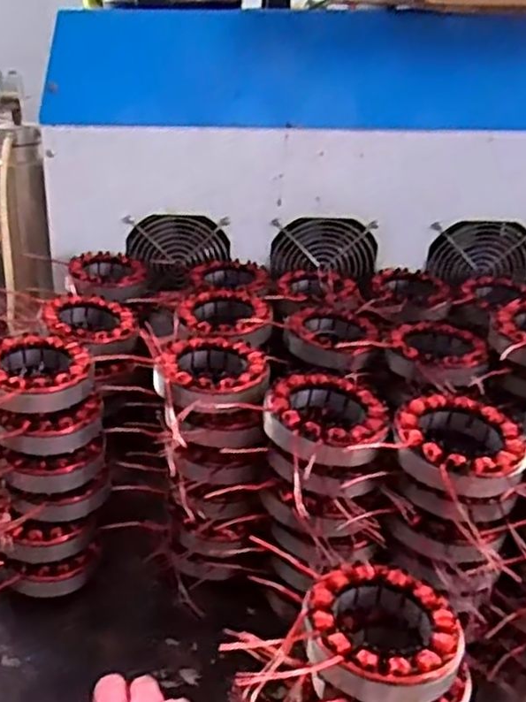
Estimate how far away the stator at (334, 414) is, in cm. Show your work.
Endpoints: (263, 419), (389, 419)
Actual size ≈ 9.1 cm
Apparent size = 389 - 263 = 126 px
Focal length ≈ 690 px
Depth = focal length × actual size / apparent size = 690 × 9.1 / 126 = 49.8 cm
